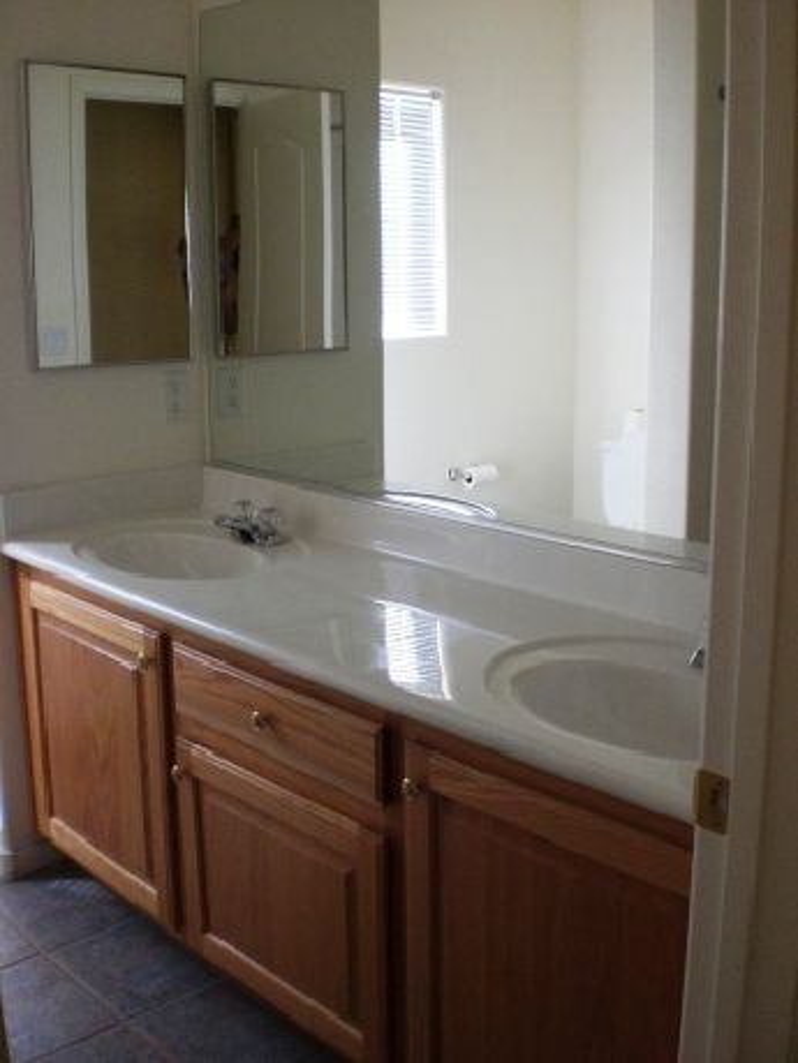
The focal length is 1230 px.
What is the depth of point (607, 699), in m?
1.833
